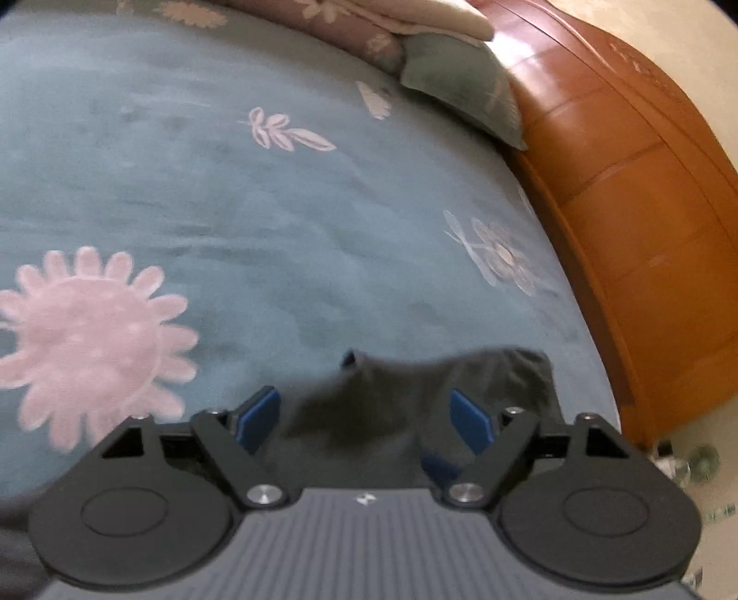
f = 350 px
Q1. Looking at this photo, what's the depth of the surface at x=585, y=404?
A1. The scene depth at the surface at x=585, y=404 is 49.7 cm.

Q2. How far does the surface at x=336, y=305 lie from the point of view of this shot?
A2. The distance between the lens and the surface at x=336, y=305 is 28.7 cm.

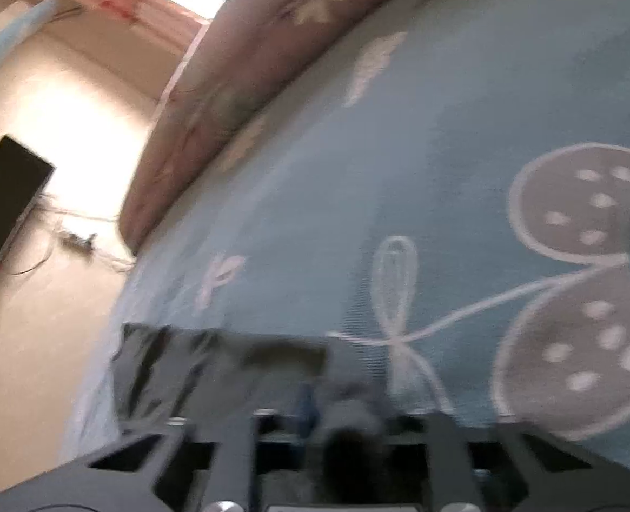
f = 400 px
Q3. Looking at this photo, what's the depth of the surface at x=534, y=270?
A3. The scene depth at the surface at x=534, y=270 is 13.6 cm.

Q4. How far does the surface at x=462, y=364 lie from the point of view of this shot?
A4. The distance between the lens and the surface at x=462, y=364 is 13.7 cm.

